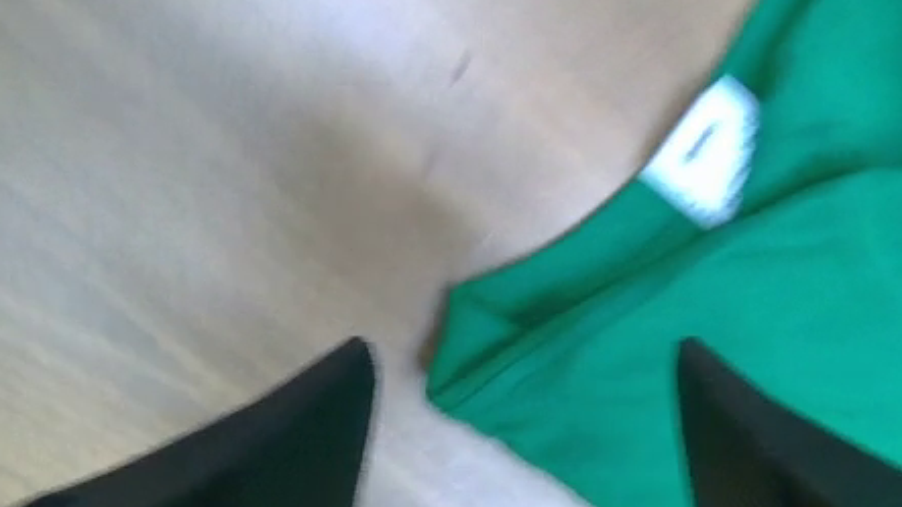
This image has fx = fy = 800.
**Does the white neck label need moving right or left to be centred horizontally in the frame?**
left

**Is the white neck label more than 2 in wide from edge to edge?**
nope

